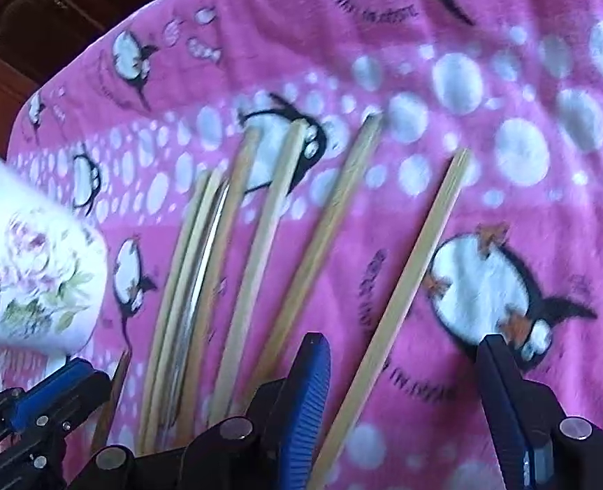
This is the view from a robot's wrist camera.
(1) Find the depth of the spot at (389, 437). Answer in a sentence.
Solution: The camera sees the spot at (389, 437) at a depth of 12.4 cm.
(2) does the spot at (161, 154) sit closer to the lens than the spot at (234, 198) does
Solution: Nope
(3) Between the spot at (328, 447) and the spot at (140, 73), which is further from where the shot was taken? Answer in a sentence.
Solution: Between the spot at (140, 73) and the spot at (328, 447), the one lying at greater depth is the spot at (140, 73).
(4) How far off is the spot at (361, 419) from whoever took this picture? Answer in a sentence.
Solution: The range from the camera to the spot at (361, 419) is 13.1 cm.
